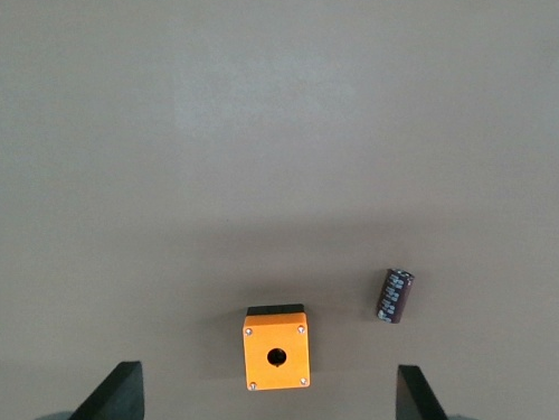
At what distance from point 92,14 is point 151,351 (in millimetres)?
404

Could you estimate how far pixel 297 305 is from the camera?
540mm

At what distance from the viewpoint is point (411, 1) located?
489mm

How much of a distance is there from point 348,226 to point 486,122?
20.9 cm

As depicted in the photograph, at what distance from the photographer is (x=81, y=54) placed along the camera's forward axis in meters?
0.501

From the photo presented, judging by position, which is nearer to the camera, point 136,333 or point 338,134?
point 338,134

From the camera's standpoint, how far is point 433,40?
1.625 feet

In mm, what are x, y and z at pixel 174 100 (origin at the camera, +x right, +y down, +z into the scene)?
(-120, -126, 507)

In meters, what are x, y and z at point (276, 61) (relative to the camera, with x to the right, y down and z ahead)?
(-0.003, -0.171, 0.500)

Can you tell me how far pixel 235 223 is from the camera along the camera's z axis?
0.528m

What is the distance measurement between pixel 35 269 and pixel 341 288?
0.375 meters

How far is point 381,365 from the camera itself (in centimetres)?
55.4

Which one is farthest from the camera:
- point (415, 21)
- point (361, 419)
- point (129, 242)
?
point (361, 419)

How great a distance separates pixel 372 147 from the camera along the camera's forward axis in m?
0.513

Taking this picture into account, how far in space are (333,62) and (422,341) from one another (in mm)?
365

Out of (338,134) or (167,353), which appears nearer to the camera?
(338,134)

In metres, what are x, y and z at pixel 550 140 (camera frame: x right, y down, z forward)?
(0.332, -0.085, 0.511)

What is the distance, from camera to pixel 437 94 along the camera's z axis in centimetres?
50.4

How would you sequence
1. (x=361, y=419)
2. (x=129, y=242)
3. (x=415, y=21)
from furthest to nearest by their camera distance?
(x=361, y=419) → (x=129, y=242) → (x=415, y=21)

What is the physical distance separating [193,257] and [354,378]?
261mm

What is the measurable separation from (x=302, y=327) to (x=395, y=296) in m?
0.120

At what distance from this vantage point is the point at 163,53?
0.500 metres

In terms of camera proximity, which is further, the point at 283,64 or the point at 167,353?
the point at 167,353
